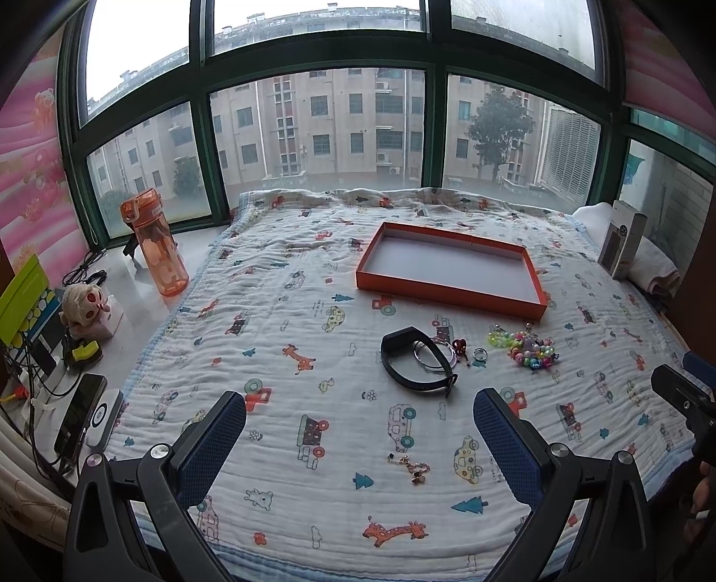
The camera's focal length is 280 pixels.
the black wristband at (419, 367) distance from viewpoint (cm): 31.3
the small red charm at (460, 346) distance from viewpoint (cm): 31.8
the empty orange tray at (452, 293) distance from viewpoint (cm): 38.4
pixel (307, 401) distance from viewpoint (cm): 28.3
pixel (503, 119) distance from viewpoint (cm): 53.8
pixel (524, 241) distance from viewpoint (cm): 55.3
